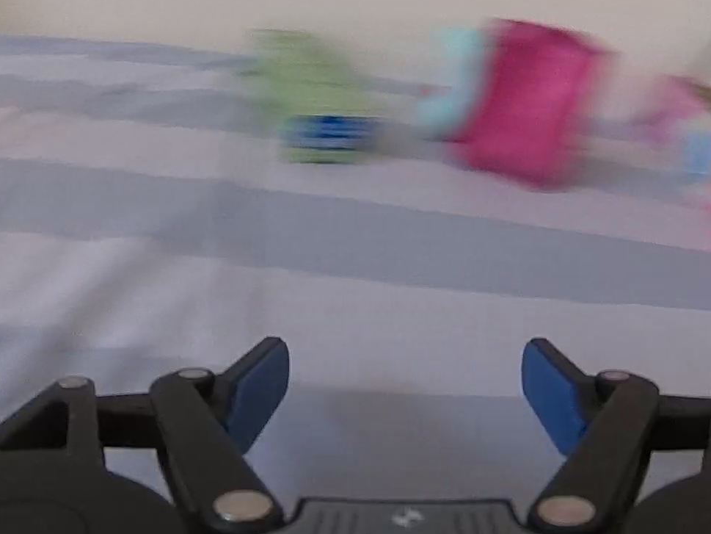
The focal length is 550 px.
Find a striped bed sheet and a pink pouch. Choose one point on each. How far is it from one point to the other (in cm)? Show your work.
Striped bed sheet: at (40, 211), depth ≈ 21.0 cm
Pink pouch: at (521, 131), depth ≈ 31.1 cm
Difference in the image plane ≈ 23.8 cm
Depth difference = 31.1 - 21.0 = 10.1 cm
Straight-line distance = sqrt(difference in the image plane^2 + depth difference^2) = sqrt(23.8^2 + 10.1^2) = 25.9 cm
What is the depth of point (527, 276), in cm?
24.6
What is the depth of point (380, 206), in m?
0.272
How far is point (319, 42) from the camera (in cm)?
44.4
